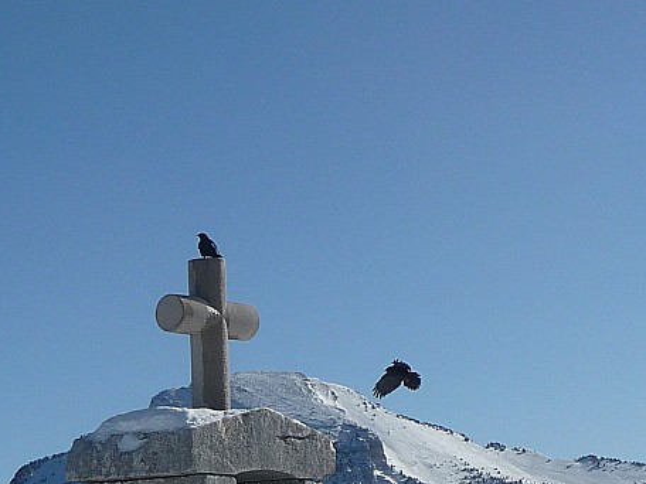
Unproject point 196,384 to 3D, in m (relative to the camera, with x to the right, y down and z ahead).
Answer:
(-0.94, 1.06, 9.30)

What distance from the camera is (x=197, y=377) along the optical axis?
9260mm

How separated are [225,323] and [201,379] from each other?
0.45m

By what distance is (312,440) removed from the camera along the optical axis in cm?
883

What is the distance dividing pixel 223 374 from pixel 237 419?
3.10ft

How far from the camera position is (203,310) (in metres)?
9.05

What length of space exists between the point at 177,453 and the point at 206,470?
0.22 m

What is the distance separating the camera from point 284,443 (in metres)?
8.62

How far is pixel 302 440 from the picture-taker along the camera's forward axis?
8.75 meters

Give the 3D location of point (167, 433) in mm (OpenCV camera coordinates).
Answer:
(-1018, 1261, 8194)

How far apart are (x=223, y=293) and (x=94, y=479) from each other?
1.69 m

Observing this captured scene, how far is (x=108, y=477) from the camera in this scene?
8415 mm

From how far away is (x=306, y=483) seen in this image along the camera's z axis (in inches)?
346

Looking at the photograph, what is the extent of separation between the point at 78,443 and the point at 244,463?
1177 mm

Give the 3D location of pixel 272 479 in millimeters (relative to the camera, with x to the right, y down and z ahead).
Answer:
(-352, 1657, 8685)

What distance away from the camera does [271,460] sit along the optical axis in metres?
8.52

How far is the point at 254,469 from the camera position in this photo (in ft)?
27.6

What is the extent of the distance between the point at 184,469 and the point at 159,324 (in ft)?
4.29
